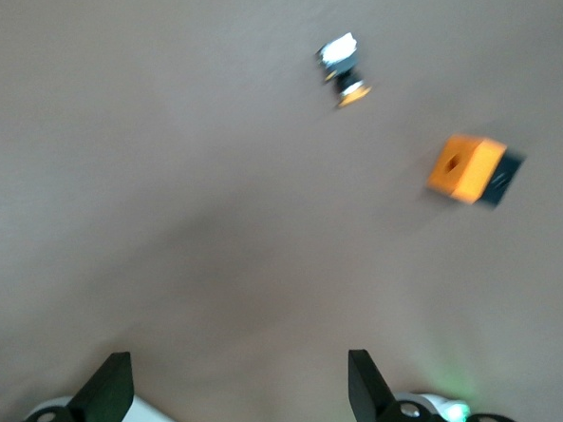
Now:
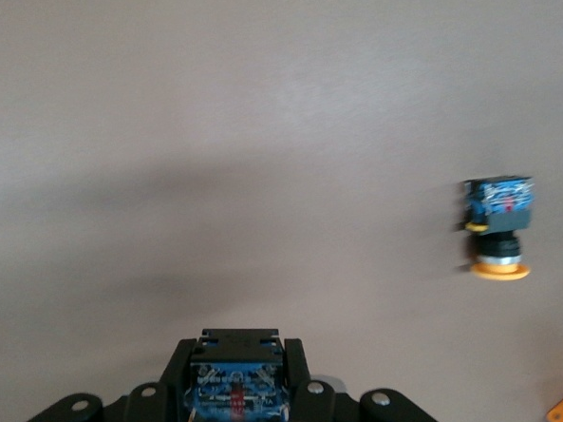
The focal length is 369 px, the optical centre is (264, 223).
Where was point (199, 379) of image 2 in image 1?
moved
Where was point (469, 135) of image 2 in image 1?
[309, 22]
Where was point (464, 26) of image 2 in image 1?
out of view
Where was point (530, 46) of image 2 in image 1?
out of view
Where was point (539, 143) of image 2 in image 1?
[353, 12]
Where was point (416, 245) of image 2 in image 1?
[304, 101]
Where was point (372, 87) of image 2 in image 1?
[241, 15]
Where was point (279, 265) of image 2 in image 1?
[229, 142]
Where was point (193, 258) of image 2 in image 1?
[179, 155]
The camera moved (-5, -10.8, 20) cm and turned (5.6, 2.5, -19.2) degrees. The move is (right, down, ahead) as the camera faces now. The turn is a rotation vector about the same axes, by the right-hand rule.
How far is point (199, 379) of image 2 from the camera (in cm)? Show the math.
Match in image 1: it moved, so can't triangulate
Depth ≈ 12.8 cm
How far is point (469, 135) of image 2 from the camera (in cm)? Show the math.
Match in image 1: (309, 22)
Lens distortion: small
Corrected for the turn = (309, 22) rotated by (-5.6, -2.5, 19.2) degrees = (346, 89)
Disparity in x = 346 - 469 = -123 px
Pixels from centre = 346 - 264 = 82 px
Depth = (focal length * move right - pixels from centre * move ahead) / disparity = (369 * (-5) - 82 * 20) / (-123) = (-1845 - 1640) / (-123) = -3485 / (-123) = 28.3 cm
